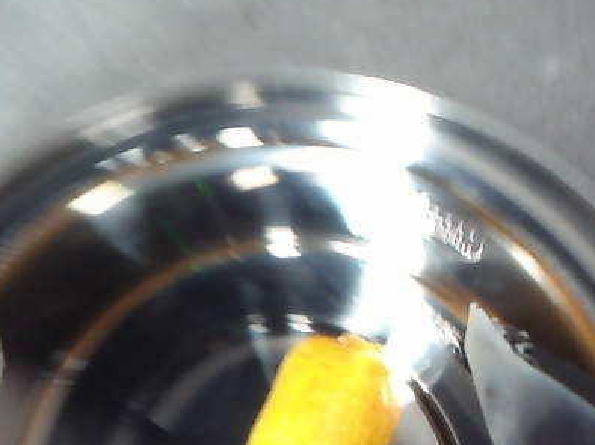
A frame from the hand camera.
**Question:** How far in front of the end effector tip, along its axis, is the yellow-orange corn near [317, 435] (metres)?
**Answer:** 0.054 m

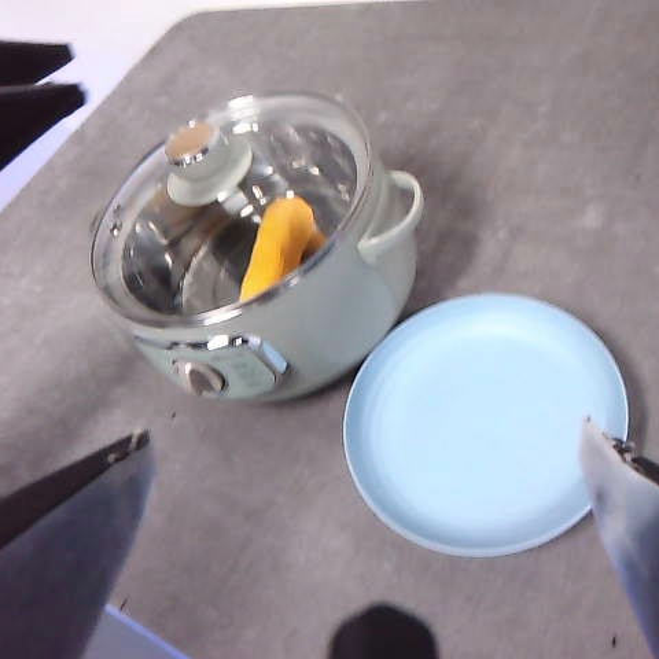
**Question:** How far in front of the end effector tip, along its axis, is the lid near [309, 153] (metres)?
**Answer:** 0.439 m

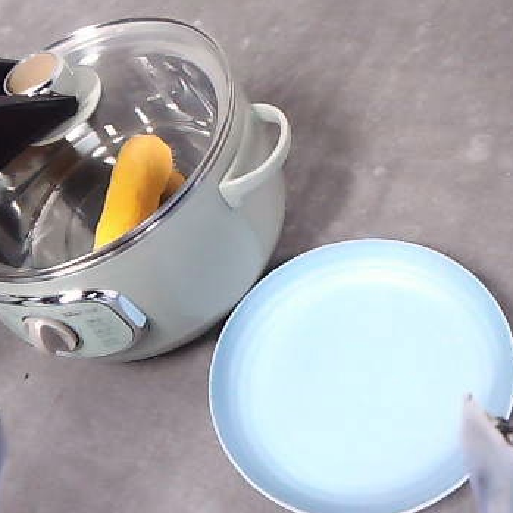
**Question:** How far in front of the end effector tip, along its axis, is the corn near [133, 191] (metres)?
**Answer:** 0.381 m

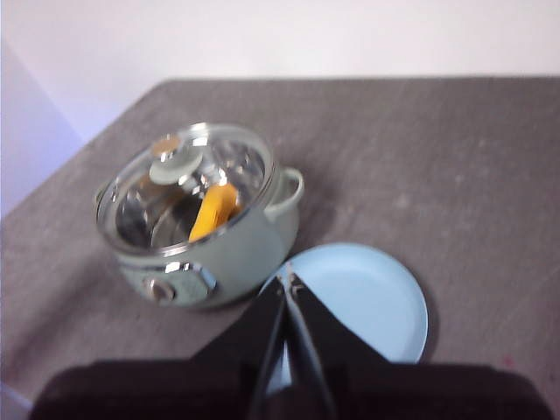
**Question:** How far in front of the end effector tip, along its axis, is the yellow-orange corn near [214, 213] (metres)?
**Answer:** 0.376 m

